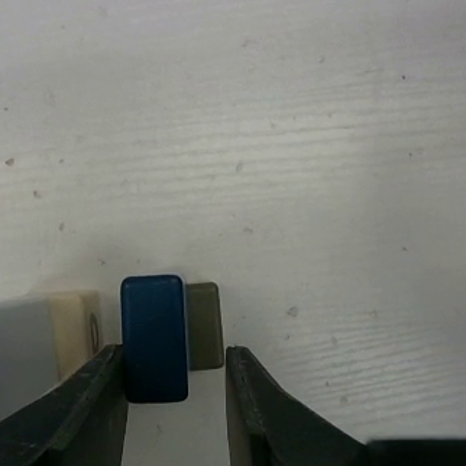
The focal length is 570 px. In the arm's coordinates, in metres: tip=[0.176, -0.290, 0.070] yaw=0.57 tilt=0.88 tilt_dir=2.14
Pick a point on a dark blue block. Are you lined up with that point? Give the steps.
Dark blue block: at (152, 300)
Going straight down, the gripper lands at: (170, 387)
Error right in the image ~ -0.003 m
Error up in the image ~ 0.022 m
Image right, in the arm's axes = (cos(yaw), sin(yaw)) = (cos(0.57), sin(0.57)) = (0.842, 0.540)
Image up, in the arm's axes = (-sin(yaw), cos(yaw)) = (-0.540, 0.842)
Move = error right * image right + error up * image up = -0.003 * (0.842, 0.540) + 0.022 * (-0.540, 0.842) = (-0.014, 0.017) m
New position = tip + move = (0.176, -0.290) + (-0.014, 0.017) = (0.162, -0.273) m
Distance to move = sqrt((-0.014)**2 + 0.017**2) = 0.022 m
Lined up (within 0.02 m)? 0.022 >= 0.02, so no
